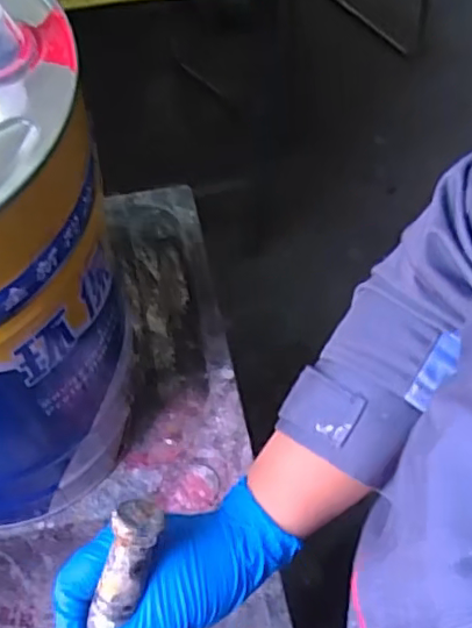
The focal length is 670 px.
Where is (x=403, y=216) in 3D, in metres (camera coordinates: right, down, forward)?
(0.406, -0.229, 1.667)

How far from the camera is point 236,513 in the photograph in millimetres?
377

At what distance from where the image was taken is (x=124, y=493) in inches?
22.57

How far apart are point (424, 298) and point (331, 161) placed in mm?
1348

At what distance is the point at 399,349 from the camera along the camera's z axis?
0.37 m

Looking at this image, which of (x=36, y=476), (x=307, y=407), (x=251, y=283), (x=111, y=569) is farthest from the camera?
(x=251, y=283)

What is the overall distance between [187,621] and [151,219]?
46.4cm

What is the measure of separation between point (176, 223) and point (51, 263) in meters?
0.36

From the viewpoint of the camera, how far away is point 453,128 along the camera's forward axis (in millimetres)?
1766

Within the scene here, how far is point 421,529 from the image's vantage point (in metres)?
0.27

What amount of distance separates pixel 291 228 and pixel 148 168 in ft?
1.98

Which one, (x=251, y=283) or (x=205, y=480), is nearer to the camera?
(x=205, y=480)

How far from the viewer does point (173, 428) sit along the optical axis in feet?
2.00

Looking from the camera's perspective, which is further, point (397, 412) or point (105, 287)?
point (105, 287)

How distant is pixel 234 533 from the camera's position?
370 millimetres

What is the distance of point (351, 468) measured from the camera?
362mm

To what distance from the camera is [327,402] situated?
0.37 meters

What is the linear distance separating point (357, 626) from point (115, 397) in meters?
0.30

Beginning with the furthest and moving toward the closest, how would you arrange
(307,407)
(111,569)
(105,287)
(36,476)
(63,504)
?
(63,504) → (36,476) → (105,287) → (307,407) → (111,569)

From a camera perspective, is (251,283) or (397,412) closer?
(397,412)

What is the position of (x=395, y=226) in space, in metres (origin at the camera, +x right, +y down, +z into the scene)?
(0.388, -0.207, 1.668)

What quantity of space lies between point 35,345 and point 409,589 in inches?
9.36

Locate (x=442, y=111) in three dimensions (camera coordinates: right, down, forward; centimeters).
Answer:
(52.5, -50.8, 178.3)
